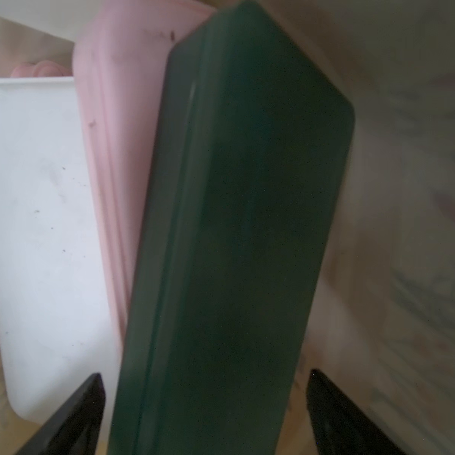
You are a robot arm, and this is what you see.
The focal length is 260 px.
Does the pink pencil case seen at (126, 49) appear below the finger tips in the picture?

nope

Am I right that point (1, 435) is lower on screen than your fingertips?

yep

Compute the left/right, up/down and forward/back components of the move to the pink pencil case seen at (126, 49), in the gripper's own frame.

left by 2.2 cm; up by 10.0 cm; forward by 2.8 cm

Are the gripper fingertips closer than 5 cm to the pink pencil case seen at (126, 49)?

nope

